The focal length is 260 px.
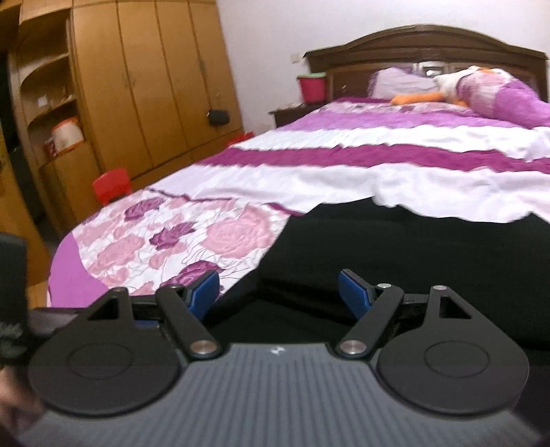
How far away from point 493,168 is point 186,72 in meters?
2.395

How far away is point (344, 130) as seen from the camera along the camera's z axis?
0.886 meters

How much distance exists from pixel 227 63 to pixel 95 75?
1455mm

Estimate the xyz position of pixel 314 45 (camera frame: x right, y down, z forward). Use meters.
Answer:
(0.314, -1.471, 1.898)

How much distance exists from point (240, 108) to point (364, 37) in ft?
4.996

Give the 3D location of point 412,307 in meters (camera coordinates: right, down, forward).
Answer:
(0.049, 0.035, 0.080)

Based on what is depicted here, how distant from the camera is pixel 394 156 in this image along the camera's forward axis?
0.525 meters

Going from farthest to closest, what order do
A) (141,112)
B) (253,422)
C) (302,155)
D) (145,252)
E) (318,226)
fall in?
(141,112) → (302,155) → (145,252) → (318,226) → (253,422)

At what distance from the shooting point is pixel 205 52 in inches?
83.25

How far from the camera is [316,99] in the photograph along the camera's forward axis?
6.376 ft

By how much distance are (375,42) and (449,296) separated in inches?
85.04

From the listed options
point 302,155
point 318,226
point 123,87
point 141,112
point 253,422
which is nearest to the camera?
point 253,422

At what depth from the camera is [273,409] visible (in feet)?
0.124

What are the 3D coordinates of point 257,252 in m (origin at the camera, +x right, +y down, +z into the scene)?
(-0.028, 0.052, 0.329)

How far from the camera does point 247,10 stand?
1983 millimetres

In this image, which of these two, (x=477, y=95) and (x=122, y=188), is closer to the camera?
(x=477, y=95)

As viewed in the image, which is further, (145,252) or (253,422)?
(145,252)

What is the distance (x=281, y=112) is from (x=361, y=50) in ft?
2.831

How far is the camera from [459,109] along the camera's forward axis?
863 millimetres

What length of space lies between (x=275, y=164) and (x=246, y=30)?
7.513 feet

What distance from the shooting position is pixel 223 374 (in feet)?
0.153

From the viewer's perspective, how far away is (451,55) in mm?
1316

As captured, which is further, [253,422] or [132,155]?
[132,155]
